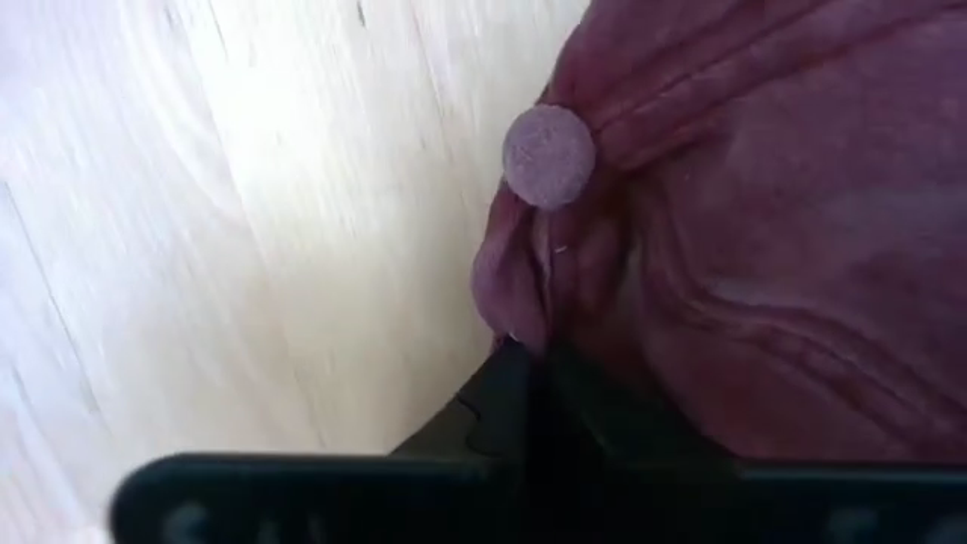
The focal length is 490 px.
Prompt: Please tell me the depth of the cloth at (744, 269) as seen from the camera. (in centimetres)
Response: Depth: 9.2 cm.

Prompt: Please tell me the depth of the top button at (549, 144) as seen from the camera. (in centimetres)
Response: Depth: 8.7 cm.

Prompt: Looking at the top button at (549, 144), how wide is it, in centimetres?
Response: 1.6 cm wide.

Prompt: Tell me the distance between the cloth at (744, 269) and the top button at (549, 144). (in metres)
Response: Close to 0.044 m.

